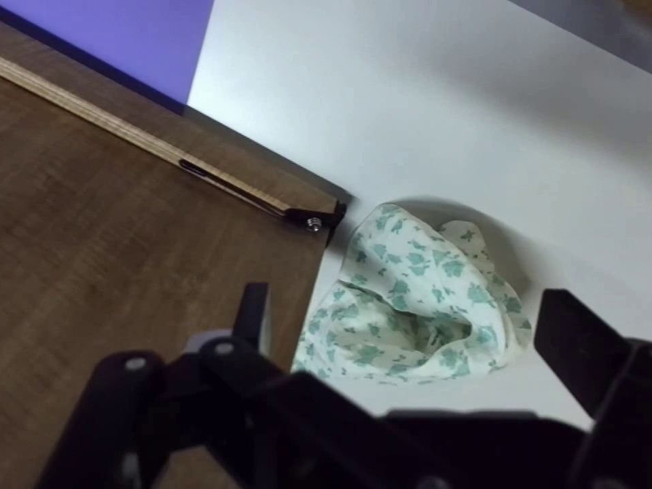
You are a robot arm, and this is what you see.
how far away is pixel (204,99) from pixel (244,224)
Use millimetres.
109 mm
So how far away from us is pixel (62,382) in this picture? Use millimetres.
233 mm
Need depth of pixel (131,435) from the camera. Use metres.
0.085 m
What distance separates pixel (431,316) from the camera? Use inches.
16.9 in
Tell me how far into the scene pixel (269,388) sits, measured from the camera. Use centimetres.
9.3 cm
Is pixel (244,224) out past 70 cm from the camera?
no
